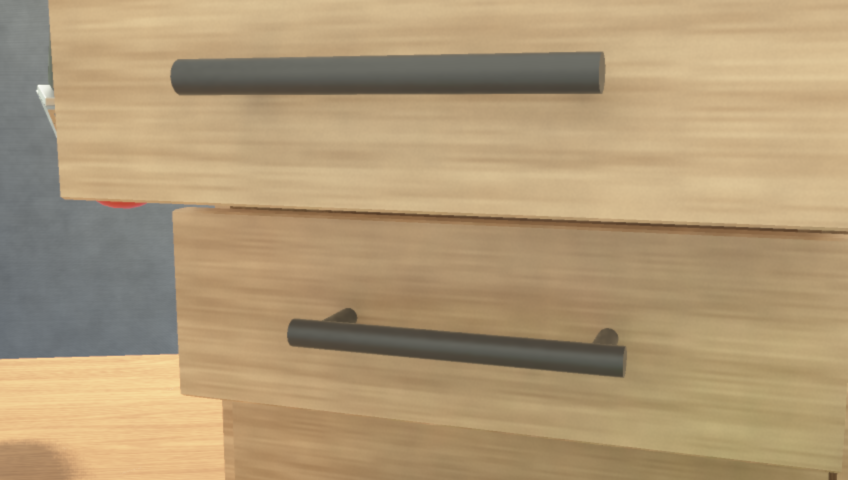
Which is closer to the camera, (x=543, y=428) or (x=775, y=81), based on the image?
(x=775, y=81)

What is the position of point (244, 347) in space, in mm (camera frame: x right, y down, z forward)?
(-78, 47, 403)

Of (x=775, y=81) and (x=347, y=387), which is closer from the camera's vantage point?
(x=775, y=81)

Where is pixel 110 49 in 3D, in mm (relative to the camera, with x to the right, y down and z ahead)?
(-109, -66, 322)

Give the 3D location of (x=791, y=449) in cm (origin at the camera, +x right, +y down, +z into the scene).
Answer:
(13.2, 7.5, 33.3)

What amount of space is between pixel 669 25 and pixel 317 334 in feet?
0.56

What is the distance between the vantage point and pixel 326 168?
11.87 inches

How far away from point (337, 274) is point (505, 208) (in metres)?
0.12

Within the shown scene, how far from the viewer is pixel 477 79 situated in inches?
9.63

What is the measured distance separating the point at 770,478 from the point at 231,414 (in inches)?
10.20

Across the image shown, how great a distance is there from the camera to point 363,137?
0.30 metres

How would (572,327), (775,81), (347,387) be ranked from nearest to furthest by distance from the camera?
(775,81) → (572,327) → (347,387)

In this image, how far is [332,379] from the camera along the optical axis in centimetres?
39.1

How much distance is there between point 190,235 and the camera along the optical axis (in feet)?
1.32

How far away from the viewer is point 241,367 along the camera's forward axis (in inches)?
15.93

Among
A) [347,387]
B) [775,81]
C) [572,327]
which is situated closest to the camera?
[775,81]

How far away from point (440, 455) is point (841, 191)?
23.4 cm

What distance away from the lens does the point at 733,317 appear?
33.3cm

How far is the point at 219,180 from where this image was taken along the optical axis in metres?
0.32

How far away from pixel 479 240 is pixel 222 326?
124 mm

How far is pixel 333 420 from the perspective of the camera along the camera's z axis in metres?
0.44

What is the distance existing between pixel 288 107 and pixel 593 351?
5.18 inches

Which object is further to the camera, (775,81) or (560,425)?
(560,425)
